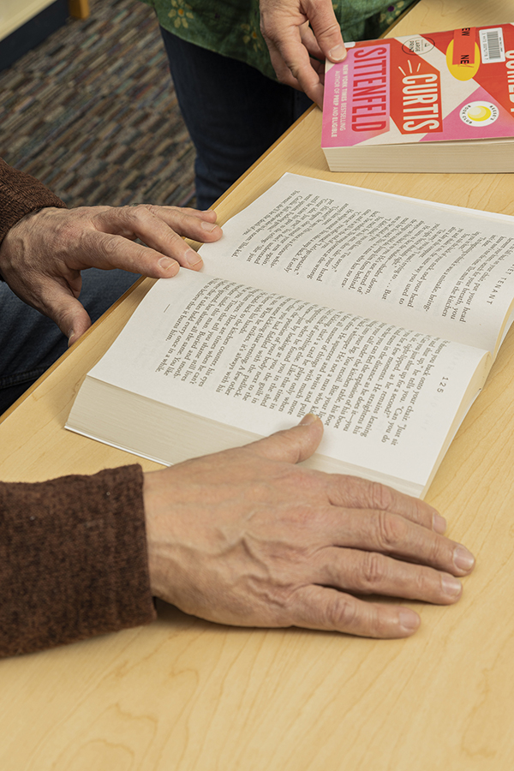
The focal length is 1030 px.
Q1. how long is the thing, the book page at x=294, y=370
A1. around 215 mm

